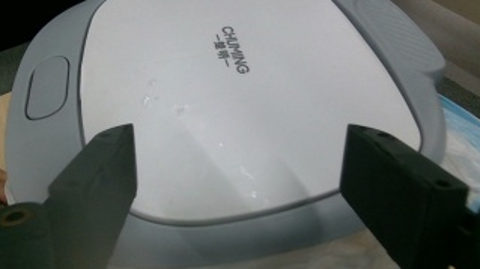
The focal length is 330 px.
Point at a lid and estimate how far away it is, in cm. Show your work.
Position in the image: (229, 62)
Endpoints: (83, 124), (377, 59)
Apparent span = sqrt((377 - 83)^2 + (124 - 59)^2) = 301 px
True span ≈ 14.6 cm
Depth = focal length * true span / apparent span = 330 * 14.6 / 301 = 16.0 cm
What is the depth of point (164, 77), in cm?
15.8
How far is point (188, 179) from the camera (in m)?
0.126
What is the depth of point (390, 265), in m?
0.146
